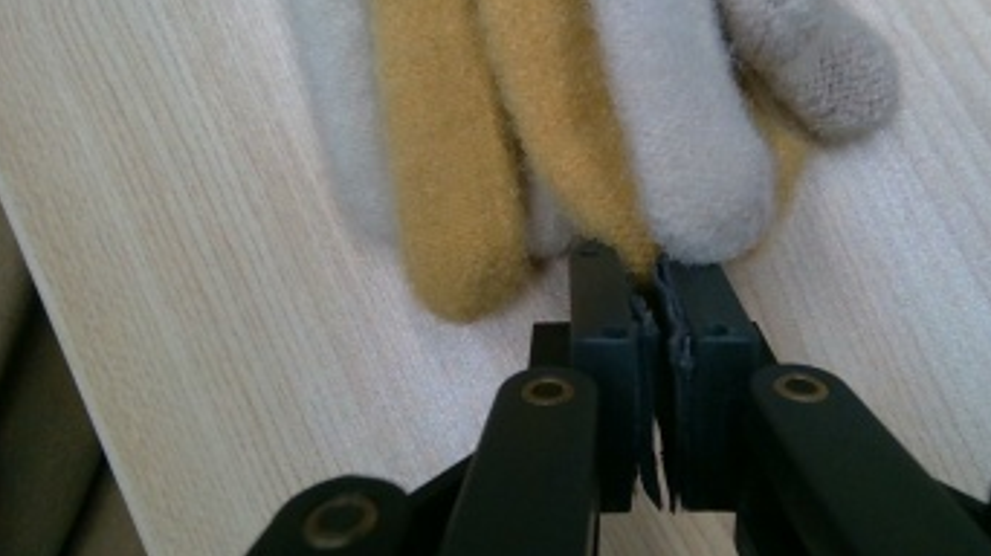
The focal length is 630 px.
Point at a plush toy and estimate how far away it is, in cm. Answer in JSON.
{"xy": [531, 105], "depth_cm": 11.8}
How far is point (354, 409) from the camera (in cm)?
12.6
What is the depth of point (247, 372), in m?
0.128
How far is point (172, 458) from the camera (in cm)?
12.8
